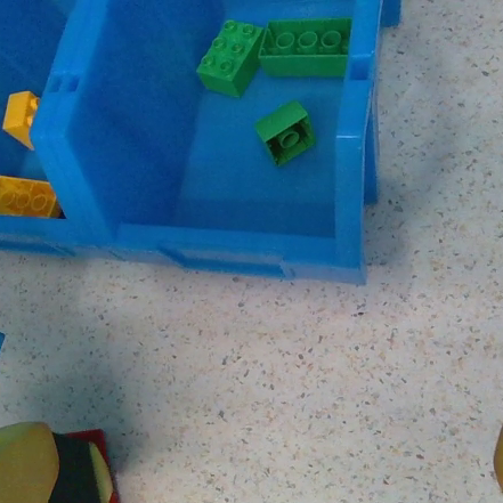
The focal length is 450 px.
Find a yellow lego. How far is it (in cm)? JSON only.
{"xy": [23, 103], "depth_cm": 34.1}
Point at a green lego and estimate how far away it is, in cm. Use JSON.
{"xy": [228, 65], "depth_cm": 31.1}
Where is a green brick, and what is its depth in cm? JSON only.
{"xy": [300, 46], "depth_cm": 29.9}
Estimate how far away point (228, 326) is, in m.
0.283
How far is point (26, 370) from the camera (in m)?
0.315
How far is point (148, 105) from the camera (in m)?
0.270
